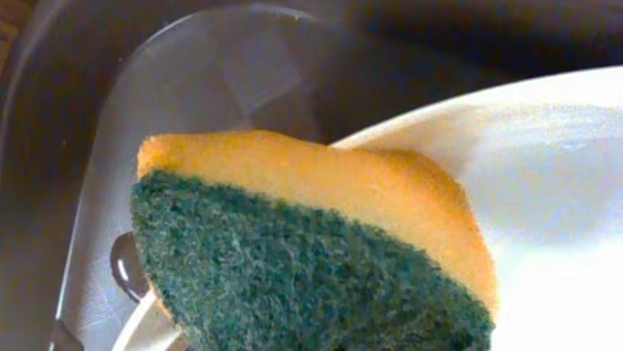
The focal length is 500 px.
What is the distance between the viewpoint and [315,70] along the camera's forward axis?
9.2cm

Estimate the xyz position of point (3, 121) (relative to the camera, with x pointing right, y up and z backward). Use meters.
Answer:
(-0.063, 0.011, -0.094)

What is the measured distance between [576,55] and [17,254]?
118mm

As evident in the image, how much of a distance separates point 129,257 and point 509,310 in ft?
0.252

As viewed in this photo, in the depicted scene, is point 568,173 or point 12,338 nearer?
point 568,173

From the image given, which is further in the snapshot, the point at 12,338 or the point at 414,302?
the point at 12,338

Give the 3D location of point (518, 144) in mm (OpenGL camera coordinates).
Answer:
(32, 5, -81)

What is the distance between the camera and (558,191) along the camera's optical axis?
84 mm

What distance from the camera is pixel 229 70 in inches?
3.72

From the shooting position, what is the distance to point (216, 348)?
0.211 ft

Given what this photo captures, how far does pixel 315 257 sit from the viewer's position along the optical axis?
0.063 m

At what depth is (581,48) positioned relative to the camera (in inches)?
3.28

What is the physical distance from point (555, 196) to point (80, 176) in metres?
0.092

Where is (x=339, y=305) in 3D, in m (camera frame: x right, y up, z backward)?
(0.003, -0.017, -0.065)

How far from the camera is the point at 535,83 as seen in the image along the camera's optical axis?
0.074m

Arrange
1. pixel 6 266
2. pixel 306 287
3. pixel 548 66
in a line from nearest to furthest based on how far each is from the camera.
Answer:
pixel 306 287 → pixel 548 66 → pixel 6 266

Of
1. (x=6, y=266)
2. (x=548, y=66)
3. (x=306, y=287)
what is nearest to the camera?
(x=306, y=287)

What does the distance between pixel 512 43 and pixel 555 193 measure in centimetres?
2.5

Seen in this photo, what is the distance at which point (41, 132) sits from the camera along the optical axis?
9.8 cm

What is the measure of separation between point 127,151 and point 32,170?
21mm

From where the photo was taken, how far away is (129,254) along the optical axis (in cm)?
10.7

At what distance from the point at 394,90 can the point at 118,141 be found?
5.8cm

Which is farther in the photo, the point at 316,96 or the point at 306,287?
the point at 316,96
